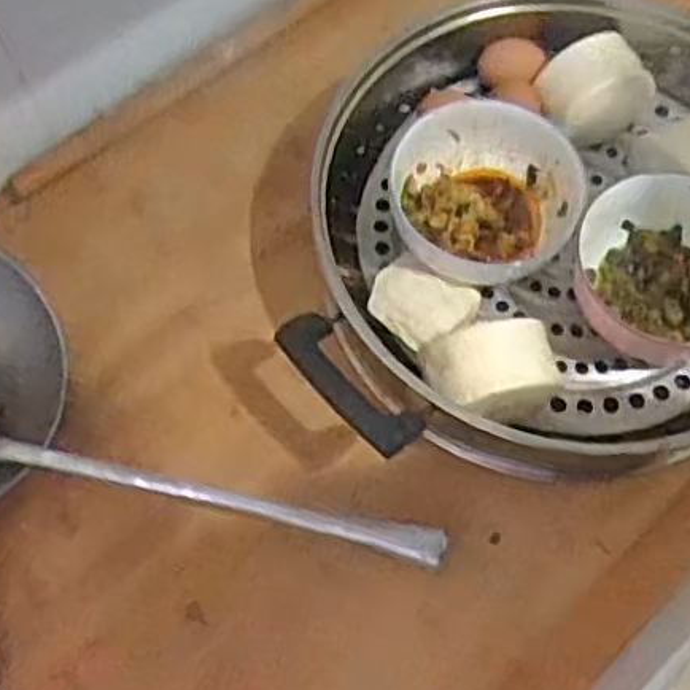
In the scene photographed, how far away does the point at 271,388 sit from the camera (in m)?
0.66

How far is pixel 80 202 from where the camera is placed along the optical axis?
28.19 inches

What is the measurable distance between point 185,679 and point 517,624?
0.718ft

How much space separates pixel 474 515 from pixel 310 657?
143 millimetres

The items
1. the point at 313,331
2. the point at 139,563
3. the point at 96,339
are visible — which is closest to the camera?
the point at 313,331

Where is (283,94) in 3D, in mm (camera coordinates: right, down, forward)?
(-52, -214, 765)

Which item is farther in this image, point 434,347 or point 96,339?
point 96,339

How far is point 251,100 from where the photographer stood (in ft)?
2.47

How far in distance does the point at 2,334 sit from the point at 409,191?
12.04 inches

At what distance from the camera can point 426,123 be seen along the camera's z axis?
652 mm

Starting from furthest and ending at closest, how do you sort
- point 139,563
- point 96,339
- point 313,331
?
1. point 96,339
2. point 139,563
3. point 313,331

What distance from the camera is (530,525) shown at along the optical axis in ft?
2.02

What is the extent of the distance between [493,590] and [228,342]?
260 mm

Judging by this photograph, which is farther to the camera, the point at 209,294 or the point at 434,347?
the point at 209,294

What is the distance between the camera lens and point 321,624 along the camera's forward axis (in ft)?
1.97

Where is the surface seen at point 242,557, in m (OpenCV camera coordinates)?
(-0.069, 0.144, 0.616)

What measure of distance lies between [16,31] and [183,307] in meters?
0.23

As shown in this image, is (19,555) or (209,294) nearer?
(19,555)

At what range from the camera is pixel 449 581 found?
60.6 centimetres

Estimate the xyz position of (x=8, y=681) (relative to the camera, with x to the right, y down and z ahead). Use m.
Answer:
(-0.211, 0.212, 0.583)

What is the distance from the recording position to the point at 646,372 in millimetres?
633

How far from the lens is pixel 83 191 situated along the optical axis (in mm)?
720

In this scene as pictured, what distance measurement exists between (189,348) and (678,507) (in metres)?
0.37
